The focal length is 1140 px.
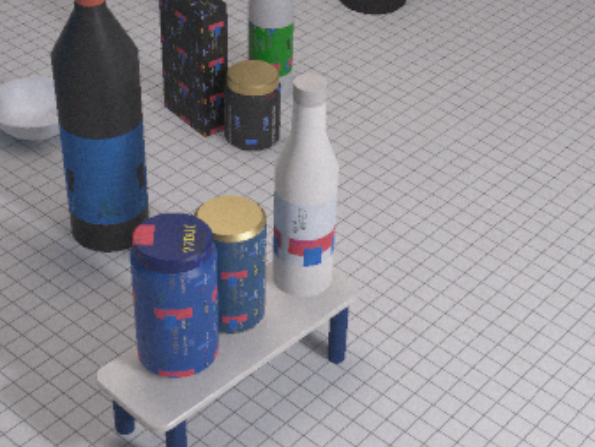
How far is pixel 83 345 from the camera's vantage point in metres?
1.202

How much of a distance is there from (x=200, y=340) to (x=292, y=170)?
0.174 m

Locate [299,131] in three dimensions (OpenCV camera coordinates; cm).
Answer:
(0.2, -8.3, 103.6)

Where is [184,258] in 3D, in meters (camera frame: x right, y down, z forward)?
(-0.093, 0.029, 0.965)

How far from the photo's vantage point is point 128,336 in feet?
3.980

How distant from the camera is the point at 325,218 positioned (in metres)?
1.086

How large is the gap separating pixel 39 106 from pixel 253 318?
22.68 inches

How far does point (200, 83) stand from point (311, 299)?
1.386ft

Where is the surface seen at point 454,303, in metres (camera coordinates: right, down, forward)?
(0.175, 0.089, 1.264)

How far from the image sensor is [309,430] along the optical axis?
1.119 m

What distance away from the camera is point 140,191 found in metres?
1.292

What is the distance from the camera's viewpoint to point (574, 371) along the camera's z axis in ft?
3.889

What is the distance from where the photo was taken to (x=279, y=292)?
1145 millimetres

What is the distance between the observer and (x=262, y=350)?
108.2 centimetres

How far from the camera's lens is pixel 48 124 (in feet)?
4.718
